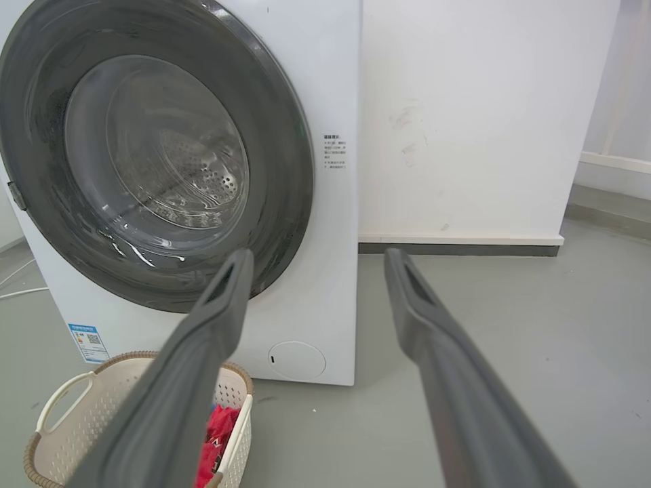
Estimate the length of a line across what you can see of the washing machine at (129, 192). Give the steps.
True size ~ 54.7 cm
Opposite edges: (7, 192), (356, 192)
Apparent size = 356 - 7 = 349 px
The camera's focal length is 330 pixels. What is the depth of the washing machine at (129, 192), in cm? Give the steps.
Depth = focal length * true size / apparent size = 330 * 54.7 / 349 = 51.7 cm
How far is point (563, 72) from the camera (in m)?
0.883
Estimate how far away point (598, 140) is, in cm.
125.6
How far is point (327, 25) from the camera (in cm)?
39.2
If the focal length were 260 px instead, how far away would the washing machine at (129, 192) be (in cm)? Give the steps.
Depth = focal length * true size / apparent size = 260 * 54.7 / 349 = 40.8 cm
